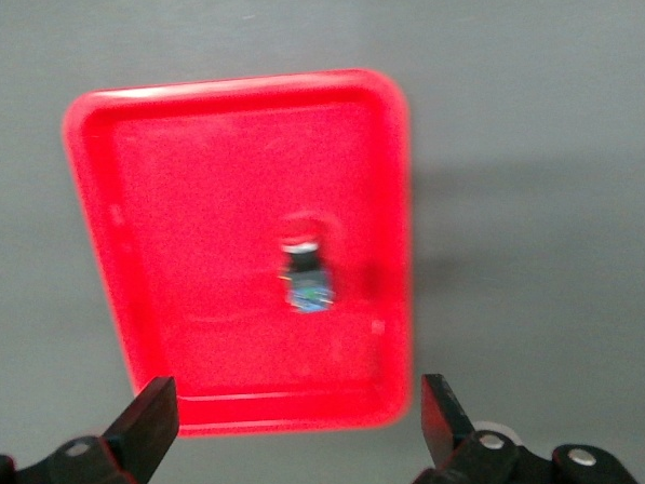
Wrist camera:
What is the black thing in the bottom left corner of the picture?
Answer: A gripper finger
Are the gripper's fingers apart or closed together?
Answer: Apart
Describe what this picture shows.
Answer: A blurry view from above of a red tray on a grey surface, holding a small part with a red top and a dark and bluish body, with two black gripper fingers at the bottom corners.
So how far is the spot at (290, 269) from the red tray seen at (173, 198), in meters? Round it. Format: JSON
Answer: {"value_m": 0.12}
